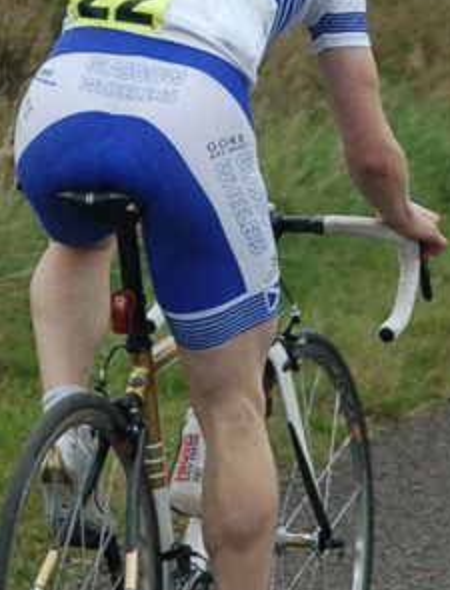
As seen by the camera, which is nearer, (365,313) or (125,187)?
(125,187)

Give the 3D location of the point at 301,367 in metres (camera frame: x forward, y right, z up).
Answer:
(9.14, 0.17, -0.16)

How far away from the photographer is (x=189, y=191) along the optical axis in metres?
7.50

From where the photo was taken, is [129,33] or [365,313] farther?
[365,313]

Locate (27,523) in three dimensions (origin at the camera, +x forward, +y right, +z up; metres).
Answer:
(7.31, -0.35, -0.40)

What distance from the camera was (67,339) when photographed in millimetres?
8129

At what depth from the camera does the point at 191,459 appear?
27.6 feet

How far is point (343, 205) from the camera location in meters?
20.2

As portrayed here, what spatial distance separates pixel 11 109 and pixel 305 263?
153 cm

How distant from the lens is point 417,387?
51.9 ft

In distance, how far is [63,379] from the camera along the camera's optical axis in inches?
317

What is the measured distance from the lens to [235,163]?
762 cm

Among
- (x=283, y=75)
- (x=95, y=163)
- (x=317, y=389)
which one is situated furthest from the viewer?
(x=283, y=75)

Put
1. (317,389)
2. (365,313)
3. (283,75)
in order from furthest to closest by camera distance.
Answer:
(283,75), (365,313), (317,389)

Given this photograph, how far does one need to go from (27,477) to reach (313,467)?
2028mm

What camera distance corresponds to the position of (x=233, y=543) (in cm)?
796

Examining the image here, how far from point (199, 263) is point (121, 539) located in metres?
1.17

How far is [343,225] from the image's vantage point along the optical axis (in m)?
8.44

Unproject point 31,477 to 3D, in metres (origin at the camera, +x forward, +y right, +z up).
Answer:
(7.23, -0.34, -0.32)

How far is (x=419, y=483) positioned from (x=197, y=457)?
5.14 meters

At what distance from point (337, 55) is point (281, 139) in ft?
41.8

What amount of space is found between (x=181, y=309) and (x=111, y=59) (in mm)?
524

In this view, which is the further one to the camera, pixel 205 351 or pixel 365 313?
pixel 365 313
